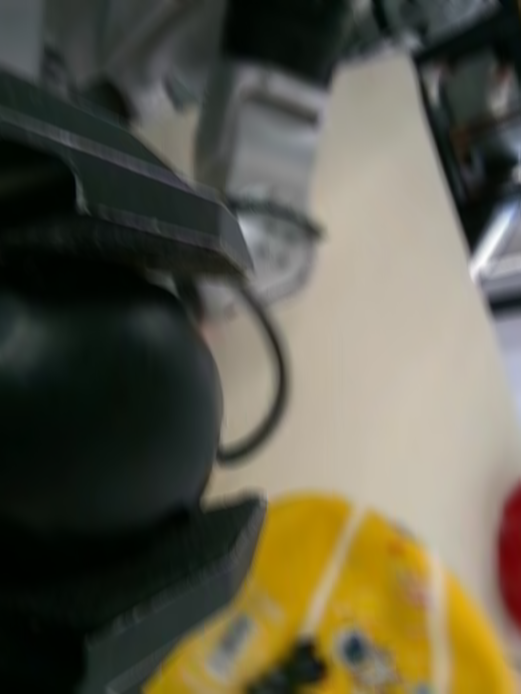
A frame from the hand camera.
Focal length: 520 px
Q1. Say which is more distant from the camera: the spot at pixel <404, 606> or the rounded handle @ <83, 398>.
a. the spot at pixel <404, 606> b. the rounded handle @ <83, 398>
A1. a.

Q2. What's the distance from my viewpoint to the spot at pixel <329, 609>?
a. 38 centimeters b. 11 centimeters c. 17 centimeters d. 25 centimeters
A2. d.

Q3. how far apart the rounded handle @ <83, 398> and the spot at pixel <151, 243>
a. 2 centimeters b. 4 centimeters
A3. a.

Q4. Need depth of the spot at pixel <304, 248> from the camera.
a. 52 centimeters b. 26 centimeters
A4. b.

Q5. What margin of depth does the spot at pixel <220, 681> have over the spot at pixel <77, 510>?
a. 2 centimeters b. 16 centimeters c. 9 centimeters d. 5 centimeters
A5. b.

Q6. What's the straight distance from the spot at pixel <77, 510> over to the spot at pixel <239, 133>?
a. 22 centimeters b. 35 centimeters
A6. a.

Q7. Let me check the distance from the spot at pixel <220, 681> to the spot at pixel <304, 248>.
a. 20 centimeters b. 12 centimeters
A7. a.

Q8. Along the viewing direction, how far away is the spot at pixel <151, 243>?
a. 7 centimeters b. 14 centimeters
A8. a.

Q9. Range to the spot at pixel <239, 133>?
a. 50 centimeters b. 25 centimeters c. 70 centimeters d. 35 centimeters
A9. b.

